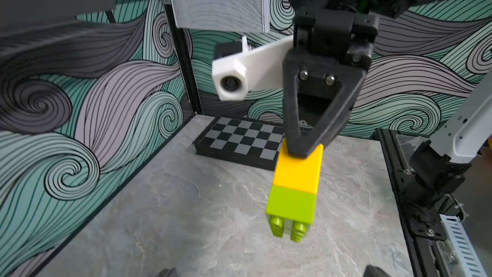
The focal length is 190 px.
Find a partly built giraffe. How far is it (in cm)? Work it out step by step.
Position in the image: (295, 182)
Opposite edges: (271, 186), (316, 194)
Size in the image = √((316 - 271)² + (194 - 186)²) = 46 px
Real size ≈ 3.3 cm
Distance = focal length × real size / size in the image = 190 × 3.3 / 46 = 13.6 cm
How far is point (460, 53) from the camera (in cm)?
53.1
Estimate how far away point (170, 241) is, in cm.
41.6
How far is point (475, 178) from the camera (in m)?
0.537
